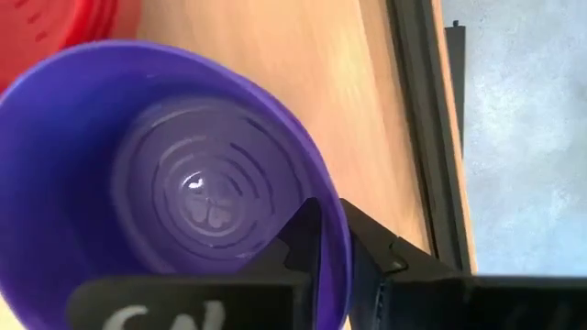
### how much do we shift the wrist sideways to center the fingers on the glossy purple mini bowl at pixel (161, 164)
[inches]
Best guess: 3 inches left.

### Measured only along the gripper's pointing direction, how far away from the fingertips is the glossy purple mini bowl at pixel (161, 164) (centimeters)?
Still 3 centimeters.

